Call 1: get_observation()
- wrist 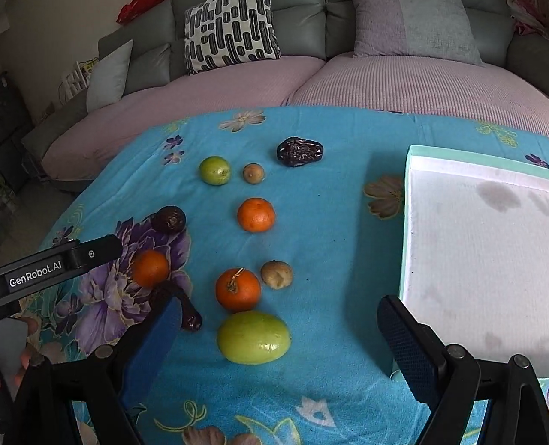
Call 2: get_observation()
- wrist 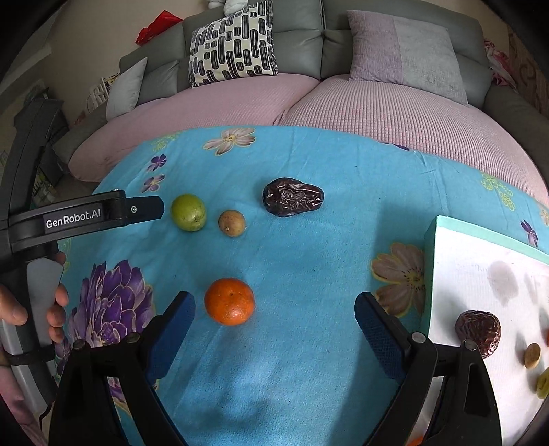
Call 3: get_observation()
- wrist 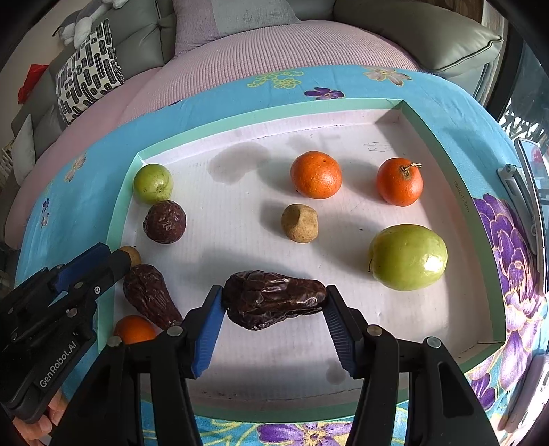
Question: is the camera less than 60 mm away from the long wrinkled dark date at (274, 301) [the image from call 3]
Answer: no

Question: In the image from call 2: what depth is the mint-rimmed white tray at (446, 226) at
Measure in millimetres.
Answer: 135 mm

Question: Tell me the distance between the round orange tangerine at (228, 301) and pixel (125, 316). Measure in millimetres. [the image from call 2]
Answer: 123 mm

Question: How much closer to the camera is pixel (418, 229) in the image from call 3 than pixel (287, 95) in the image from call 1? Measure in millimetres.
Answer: 500 mm

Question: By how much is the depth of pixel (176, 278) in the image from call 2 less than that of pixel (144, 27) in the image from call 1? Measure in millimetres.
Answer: 871 mm

